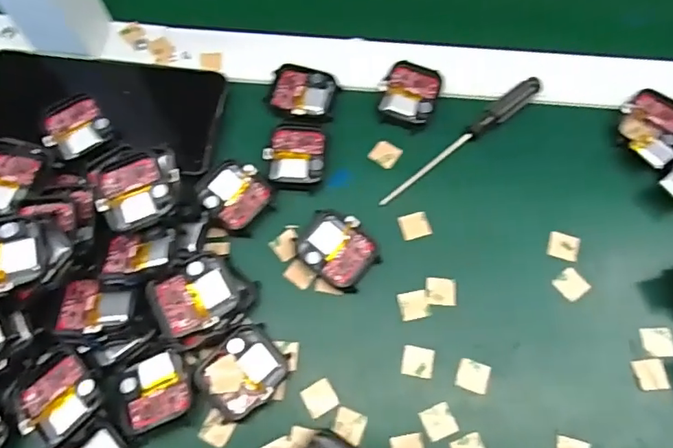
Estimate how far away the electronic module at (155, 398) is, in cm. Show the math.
Edges: (119, 409), (190, 378)
True size ≈ 4.1 cm
Apparent size = √((190 − 119)² + (409 − 378)²) = 77 px
Focal length ≈ 540 px
Distance from the camera = focal length × true size ÷ apparent size = 540 × 4.1 ÷ 77 = 28.8 cm
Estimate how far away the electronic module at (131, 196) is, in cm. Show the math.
Edges: (92, 186), (179, 186)
True size ≈ 4.9 cm
Apparent size = 179 − 92 = 87 px
Distance from the camera = focal length × true size ÷ apparent size = 540 × 4.9 ÷ 87 = 30.4 cm
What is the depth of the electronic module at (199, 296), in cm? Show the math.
Edges: (153, 314), (233, 275)
True size ≈ 4.7 cm
Apparent size = √((233 − 153)² + (314 − 275)²) = 89 px
Distance from the camera = focal length × true size ÷ apparent size = 540 × 4.7 ÷ 89 = 28.5 cm
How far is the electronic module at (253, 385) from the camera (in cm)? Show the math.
Edges: (211, 405), (277, 345)
True size ≈ 4.8 cm
Apparent size = √((277 − 211)² + (405 − 345)²) = 89 px
Distance from the camera = focal length × true size ÷ apparent size = 540 × 4.8 ÷ 89 = 29.1 cm
